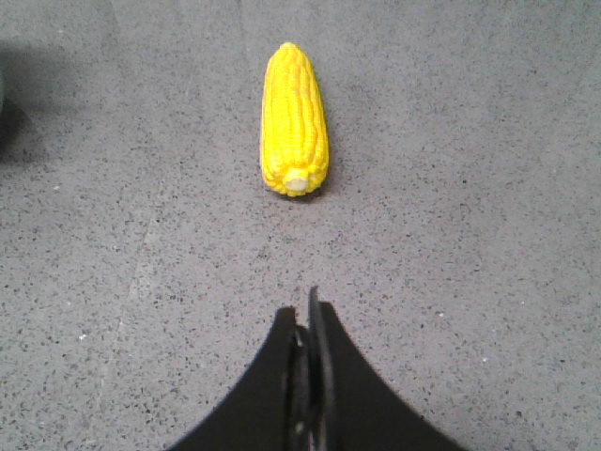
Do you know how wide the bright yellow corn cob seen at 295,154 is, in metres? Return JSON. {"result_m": 0.049}
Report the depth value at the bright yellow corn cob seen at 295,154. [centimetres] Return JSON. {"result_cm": 32.5}
